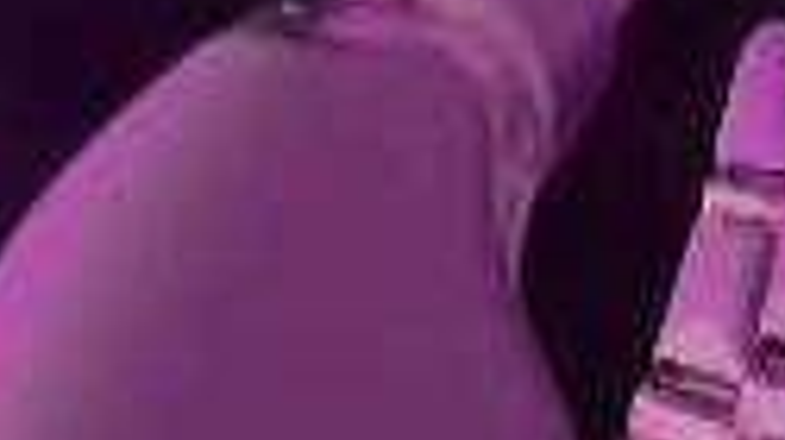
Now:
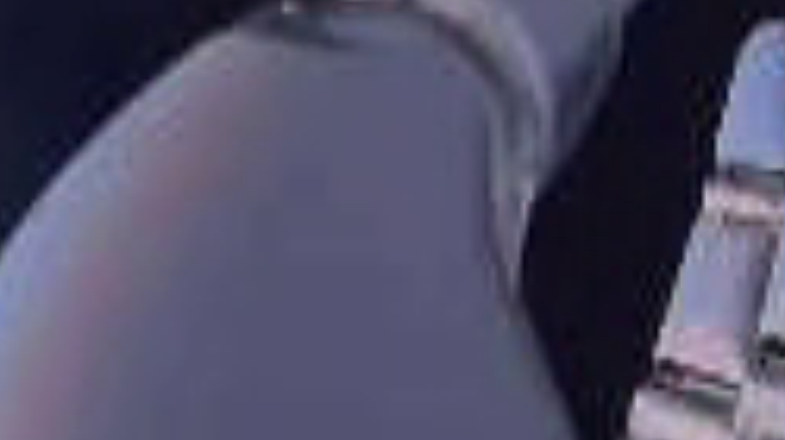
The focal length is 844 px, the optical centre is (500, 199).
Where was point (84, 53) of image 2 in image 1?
[84, 26]
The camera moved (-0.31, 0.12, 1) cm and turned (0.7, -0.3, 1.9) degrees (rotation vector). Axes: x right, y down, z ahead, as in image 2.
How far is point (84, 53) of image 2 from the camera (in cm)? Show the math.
Same point in image 1: (84, 26)
Lens distortion: too large to triangulate
Depth by eye: about 94.2 cm
